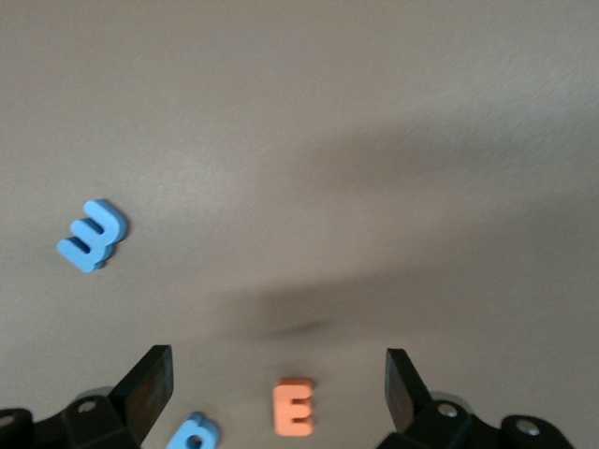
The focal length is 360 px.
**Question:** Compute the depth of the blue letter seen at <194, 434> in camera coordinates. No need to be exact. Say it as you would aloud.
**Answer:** Twenty-two centimetres.

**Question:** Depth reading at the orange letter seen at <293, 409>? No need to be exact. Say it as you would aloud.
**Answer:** Twenty centimetres.

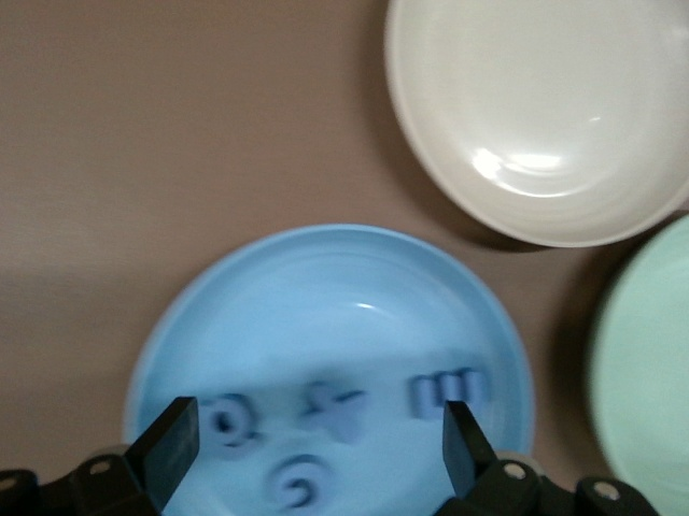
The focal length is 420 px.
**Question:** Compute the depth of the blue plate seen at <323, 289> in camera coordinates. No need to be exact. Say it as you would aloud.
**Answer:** Twenty-two centimetres.

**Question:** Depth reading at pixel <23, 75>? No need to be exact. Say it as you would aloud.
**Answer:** Twenty centimetres.

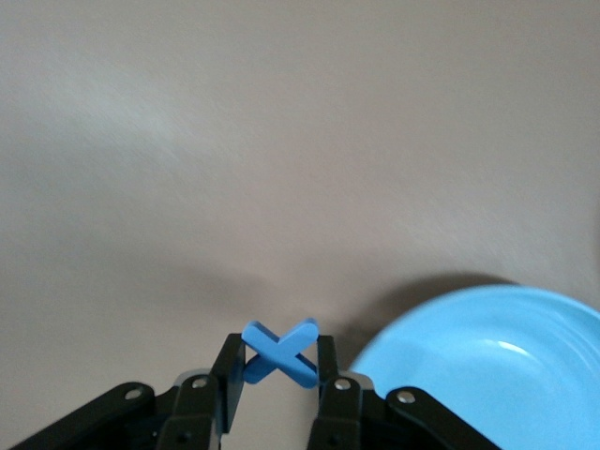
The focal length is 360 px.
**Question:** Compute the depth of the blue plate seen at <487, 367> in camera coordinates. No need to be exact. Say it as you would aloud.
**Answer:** Twenty-two centimetres.

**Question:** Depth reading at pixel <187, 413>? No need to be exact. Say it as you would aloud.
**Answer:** Ten centimetres.

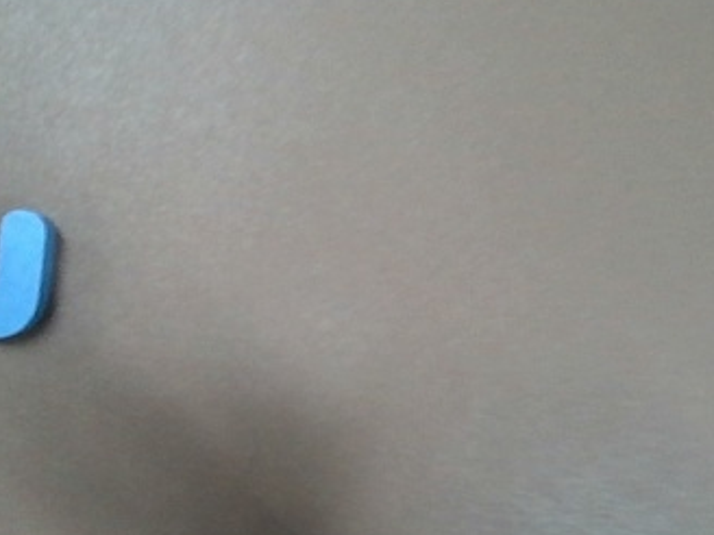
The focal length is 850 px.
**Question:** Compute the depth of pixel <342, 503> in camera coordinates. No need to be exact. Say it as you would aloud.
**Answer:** Sixteen centimetres.

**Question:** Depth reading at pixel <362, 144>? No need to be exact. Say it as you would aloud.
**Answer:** Sixteen centimetres.

